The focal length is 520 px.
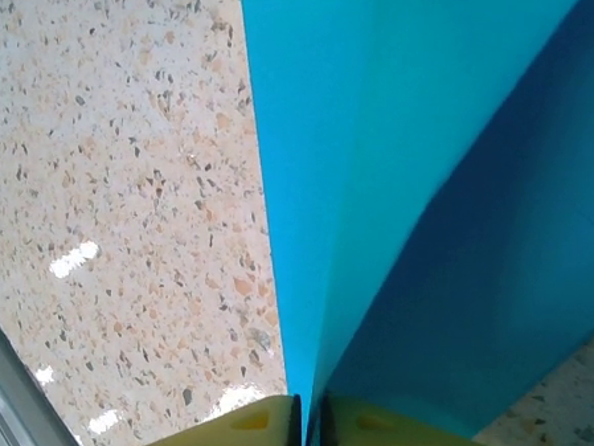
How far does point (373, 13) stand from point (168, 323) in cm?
9.4

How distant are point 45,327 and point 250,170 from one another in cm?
11.7

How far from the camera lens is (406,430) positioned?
7.4cm

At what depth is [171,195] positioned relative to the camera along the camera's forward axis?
13.2 cm

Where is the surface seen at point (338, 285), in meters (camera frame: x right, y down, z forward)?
(0.008, 0.012, 0.101)

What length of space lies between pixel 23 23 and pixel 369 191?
13.6cm

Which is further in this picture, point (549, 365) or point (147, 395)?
point (147, 395)

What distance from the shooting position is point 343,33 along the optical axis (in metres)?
0.095

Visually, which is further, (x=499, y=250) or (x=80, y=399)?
(x=80, y=399)

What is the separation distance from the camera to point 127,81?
137mm

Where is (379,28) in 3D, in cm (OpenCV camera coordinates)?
(1.4, -3.3, 8.8)

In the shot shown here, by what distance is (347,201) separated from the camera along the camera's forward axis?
97 mm

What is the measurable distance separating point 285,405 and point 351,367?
2.2 centimetres

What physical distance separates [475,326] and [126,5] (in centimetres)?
11.4

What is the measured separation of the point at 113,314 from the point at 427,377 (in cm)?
10.1

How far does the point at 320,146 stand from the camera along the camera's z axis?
0.102 m

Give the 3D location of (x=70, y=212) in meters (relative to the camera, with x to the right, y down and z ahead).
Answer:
(-0.071, -0.003, 0.163)

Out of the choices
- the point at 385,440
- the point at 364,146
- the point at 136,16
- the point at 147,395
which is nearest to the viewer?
the point at 385,440

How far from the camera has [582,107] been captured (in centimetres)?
7.3

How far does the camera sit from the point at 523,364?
8.4 cm

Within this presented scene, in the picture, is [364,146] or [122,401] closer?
[364,146]

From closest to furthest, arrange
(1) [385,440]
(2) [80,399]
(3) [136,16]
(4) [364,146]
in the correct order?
(1) [385,440]
(4) [364,146]
(3) [136,16]
(2) [80,399]

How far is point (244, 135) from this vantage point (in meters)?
0.115
